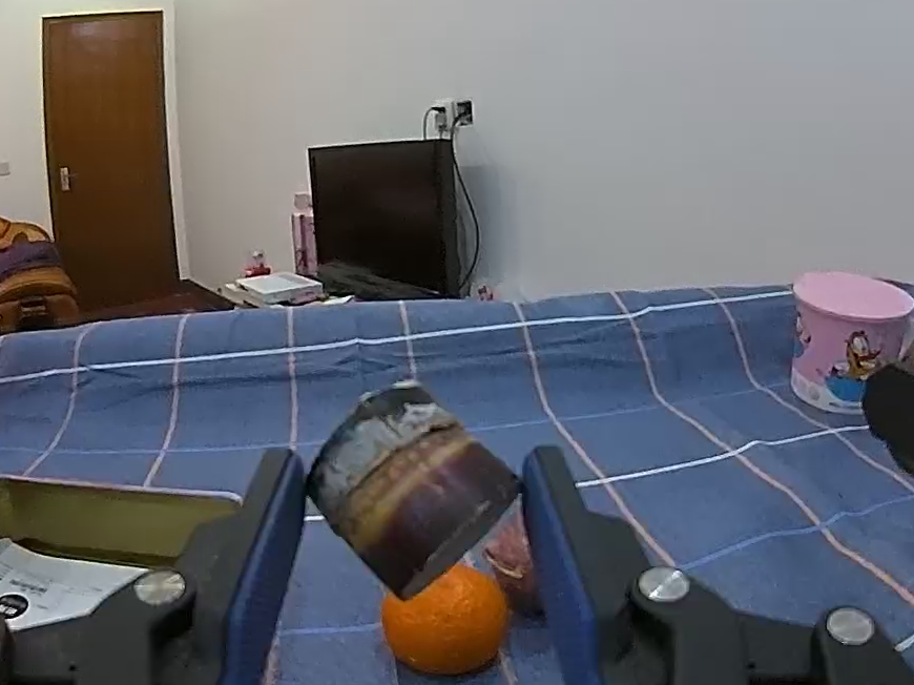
Would getting the dark purple-brown fruit located at (x=415, y=503) to the blue checked cloth located at (x=641, y=424) involve moving it closer to the camera or farther from the camera?
Answer: farther
hey, in this photo is the orange located at (x=447, y=619) on the left or right side of the blue checked cloth located at (x=641, y=424)?
Answer: left
Does moving the blue checked cloth located at (x=641, y=424) to where the orange located at (x=447, y=619) is mean moving it farther from the camera or closer to the camera?
Answer: closer
When the blue checked cloth located at (x=641, y=424) is moved to the dark purple-brown fruit located at (x=415, y=503), does it go right or left in the photo?
Answer: left
Would a finger opening of 2.8 inches be too small for the dark purple-brown fruit located at (x=415, y=503)? (Y/N)
Answer: N
Which vertical direction in the image is the orange located at (x=447, y=619) from the dark purple-brown fruit located at (x=415, y=503)? Answer up or down.
Answer: down
On the screen, to get to the blue checked cloth located at (x=641, y=424), which vertical direction does the orange located at (x=447, y=619) need to take?
Answer: up
